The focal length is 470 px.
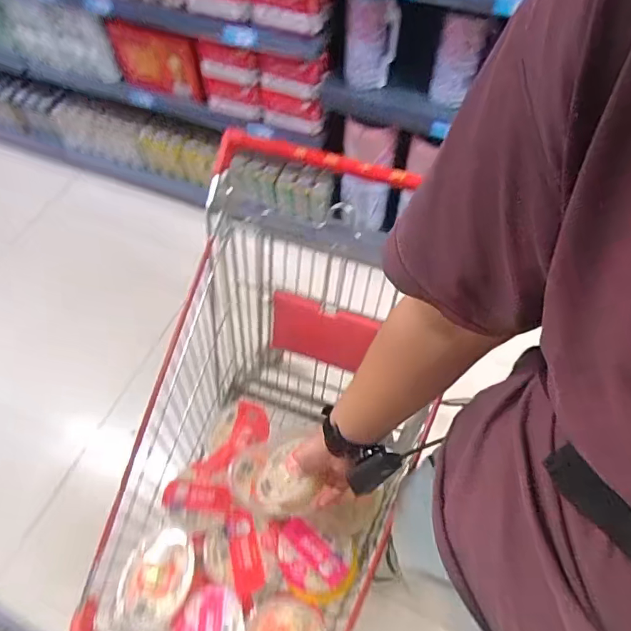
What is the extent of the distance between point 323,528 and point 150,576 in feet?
0.934

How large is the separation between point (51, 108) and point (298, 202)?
1.241 metres

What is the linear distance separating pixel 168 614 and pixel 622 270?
2.646 feet

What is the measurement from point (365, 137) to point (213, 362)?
0.857 m

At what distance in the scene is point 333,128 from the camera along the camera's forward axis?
58.83 inches

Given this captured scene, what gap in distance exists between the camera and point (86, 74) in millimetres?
1829

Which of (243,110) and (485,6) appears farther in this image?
(243,110)

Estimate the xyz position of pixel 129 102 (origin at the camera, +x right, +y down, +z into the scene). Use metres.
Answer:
(-0.749, -0.858, 1.881)

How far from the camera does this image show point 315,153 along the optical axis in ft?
2.616

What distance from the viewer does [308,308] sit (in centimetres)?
89.4

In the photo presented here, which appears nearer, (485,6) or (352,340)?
(352,340)

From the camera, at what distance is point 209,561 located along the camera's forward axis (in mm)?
763

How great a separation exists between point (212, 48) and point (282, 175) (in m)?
0.457

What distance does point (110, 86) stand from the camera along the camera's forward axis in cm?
184.5

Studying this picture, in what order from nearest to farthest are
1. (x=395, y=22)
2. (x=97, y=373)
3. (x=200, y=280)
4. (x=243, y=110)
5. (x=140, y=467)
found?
(x=140, y=467)
(x=200, y=280)
(x=395, y=22)
(x=243, y=110)
(x=97, y=373)

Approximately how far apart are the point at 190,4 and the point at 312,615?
1.619 m

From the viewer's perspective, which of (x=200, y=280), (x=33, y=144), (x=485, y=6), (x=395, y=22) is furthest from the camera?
(x=33, y=144)

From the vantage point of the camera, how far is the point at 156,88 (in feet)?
5.734

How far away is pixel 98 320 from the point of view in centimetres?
197.5

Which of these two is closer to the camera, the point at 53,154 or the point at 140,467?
the point at 140,467

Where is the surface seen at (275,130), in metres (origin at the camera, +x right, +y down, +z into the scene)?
(-0.133, -0.611, 1.542)

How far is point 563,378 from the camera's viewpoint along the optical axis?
247 mm

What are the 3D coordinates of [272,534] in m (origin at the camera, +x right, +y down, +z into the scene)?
(-0.073, 0.372, 0.791)
